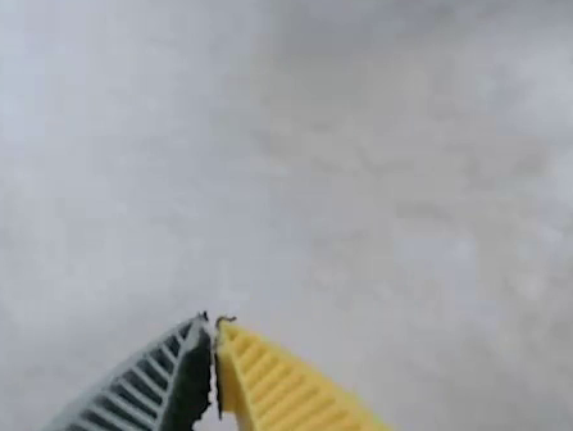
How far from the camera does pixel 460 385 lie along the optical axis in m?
0.164

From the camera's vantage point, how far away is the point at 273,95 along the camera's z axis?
20.9 centimetres

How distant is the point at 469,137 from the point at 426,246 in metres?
0.042

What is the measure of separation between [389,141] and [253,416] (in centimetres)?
12.2

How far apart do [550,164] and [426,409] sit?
0.286 feet

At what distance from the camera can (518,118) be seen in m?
0.197

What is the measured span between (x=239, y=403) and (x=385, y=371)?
0.229 ft

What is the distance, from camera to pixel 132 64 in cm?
22.0

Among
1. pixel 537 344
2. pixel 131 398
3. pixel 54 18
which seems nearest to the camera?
pixel 131 398

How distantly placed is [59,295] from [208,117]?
0.263 feet

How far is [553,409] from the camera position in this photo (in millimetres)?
160

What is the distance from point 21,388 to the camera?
0.567 ft

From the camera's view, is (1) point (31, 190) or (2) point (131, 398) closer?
(2) point (131, 398)

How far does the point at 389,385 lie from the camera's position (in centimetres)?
16.6

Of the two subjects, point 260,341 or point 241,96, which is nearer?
point 260,341

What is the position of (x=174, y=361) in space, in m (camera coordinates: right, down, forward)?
(-0.021, 0.028, 0.109)

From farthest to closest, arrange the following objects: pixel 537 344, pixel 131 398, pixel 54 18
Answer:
pixel 54 18, pixel 537 344, pixel 131 398

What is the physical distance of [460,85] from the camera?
0.204 meters

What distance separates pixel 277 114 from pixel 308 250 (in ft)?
0.173

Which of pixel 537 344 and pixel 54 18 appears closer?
pixel 537 344

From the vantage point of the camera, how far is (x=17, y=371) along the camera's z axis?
175 millimetres

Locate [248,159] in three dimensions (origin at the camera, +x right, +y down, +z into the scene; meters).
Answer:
(-0.013, -0.019, 0.199)

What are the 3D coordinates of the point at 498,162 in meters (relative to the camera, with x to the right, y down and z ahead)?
(0.068, -0.017, 0.191)
